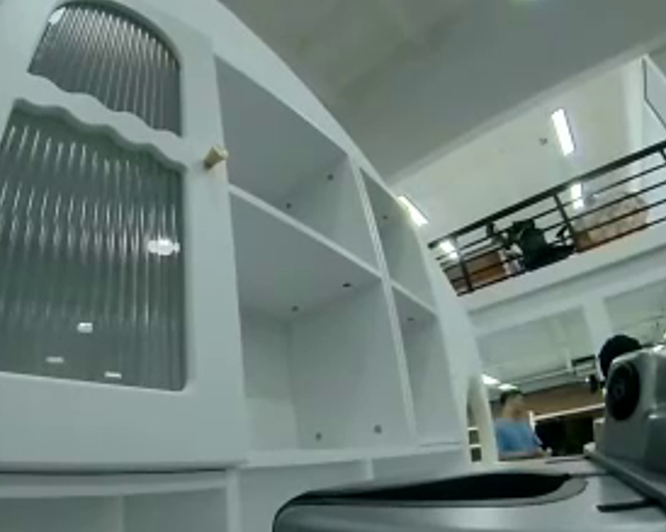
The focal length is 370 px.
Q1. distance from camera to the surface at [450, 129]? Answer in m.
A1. approx. 4.885 m

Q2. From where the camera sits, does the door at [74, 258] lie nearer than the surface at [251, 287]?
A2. yes

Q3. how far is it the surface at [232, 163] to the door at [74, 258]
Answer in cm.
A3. approx. 62.2 cm

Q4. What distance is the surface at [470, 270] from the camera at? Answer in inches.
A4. approx. 185.1 in

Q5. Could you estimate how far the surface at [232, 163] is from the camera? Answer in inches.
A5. approx. 32.3 in

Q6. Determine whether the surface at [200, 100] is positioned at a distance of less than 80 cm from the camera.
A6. yes

